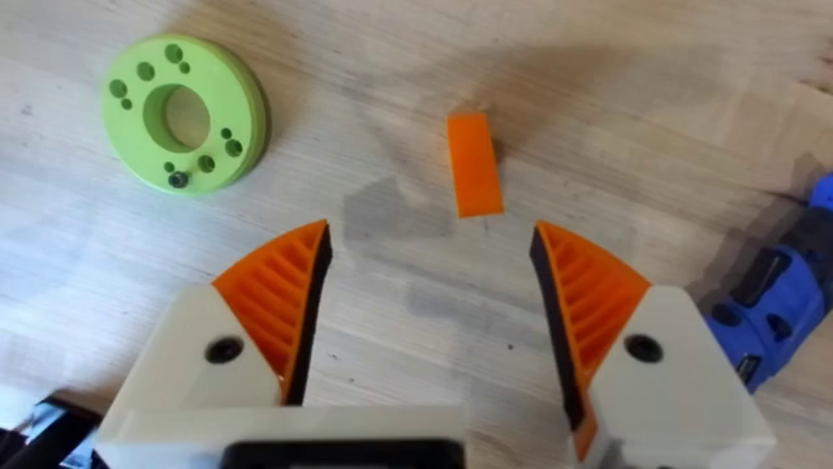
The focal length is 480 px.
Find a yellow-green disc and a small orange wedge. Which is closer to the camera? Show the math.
Yellow-green disc: at (185, 116), depth ≈ 28.3 cm
Small orange wedge: at (474, 164), depth ≈ 21.6 cm
Comparison: 21.6 < 28.3
Answer: small orange wedge
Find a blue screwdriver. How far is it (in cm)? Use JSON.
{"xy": [781, 293], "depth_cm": 25.7}
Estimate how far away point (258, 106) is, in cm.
27.1
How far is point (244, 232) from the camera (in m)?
0.30
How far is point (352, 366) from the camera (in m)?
0.33
